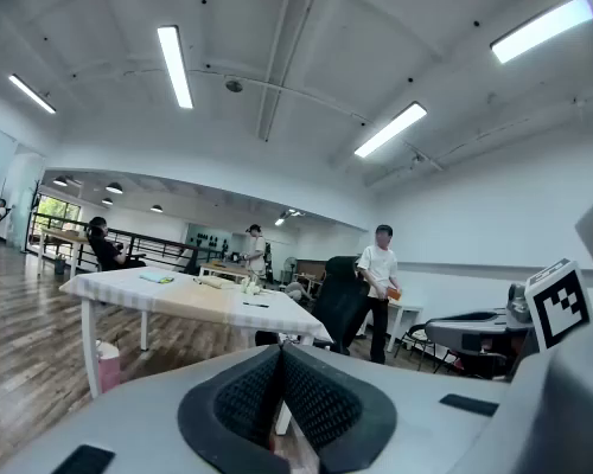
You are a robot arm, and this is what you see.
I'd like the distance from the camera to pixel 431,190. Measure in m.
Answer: The camera is 2.96 m from pixel 431,190.
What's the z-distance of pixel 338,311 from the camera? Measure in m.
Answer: That's 1.26 m.
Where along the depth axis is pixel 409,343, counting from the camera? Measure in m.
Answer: Looks like 2.62 m.
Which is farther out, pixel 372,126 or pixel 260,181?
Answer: The more distant is pixel 260,181.
